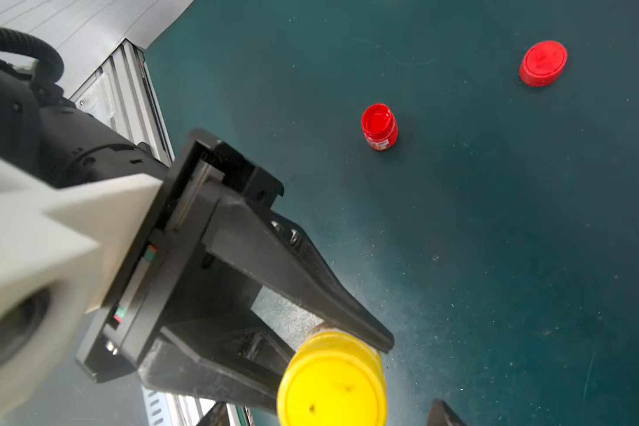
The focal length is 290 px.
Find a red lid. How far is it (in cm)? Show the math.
Pixel: (543, 64)
Opposite edges: (525, 54), (561, 73)
Apparent size = √((561 - 525)² + (73 - 54)²) = 41 px
True size ≈ 3.4 cm
Depth = focal length × true size / apparent size = 290 × 3.4 / 41 = 24.0 cm
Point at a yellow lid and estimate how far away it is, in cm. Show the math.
Pixel: (333, 391)
Opposite edges: (280, 383), (386, 412)
Apparent size = √((386 - 280)² + (412 - 383)²) = 110 px
True size ≈ 3.4 cm
Depth = focal length × true size / apparent size = 290 × 3.4 / 110 = 9.0 cm
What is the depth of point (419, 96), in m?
0.32
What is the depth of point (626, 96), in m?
0.25
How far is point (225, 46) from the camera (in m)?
0.44
